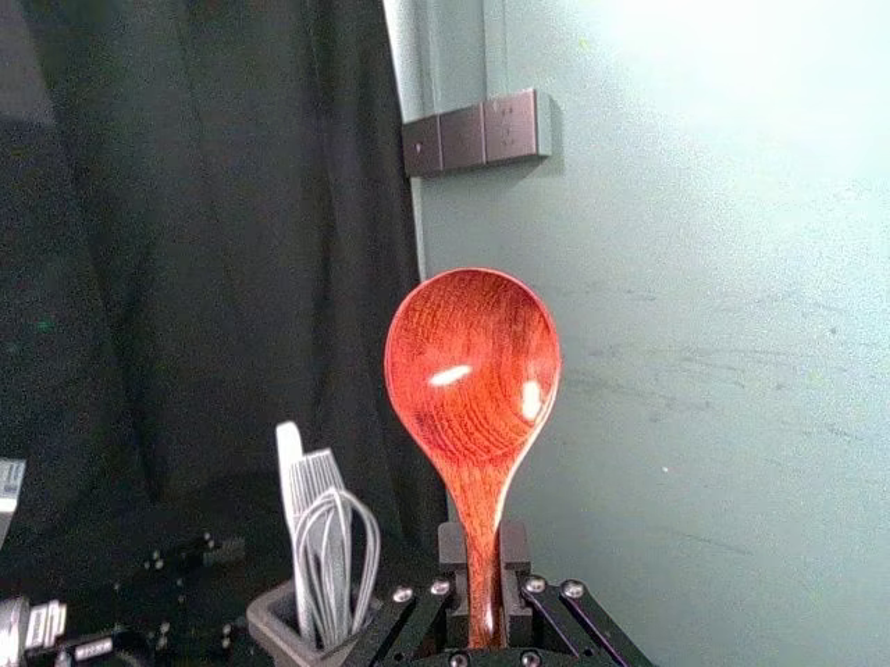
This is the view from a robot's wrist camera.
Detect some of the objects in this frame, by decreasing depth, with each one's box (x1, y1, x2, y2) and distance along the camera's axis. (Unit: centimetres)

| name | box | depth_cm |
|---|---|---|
| black curtain | [0, 0, 445, 571] | 82.2 |
| gray utensil holder | [246, 581, 381, 667] | 31.6 |

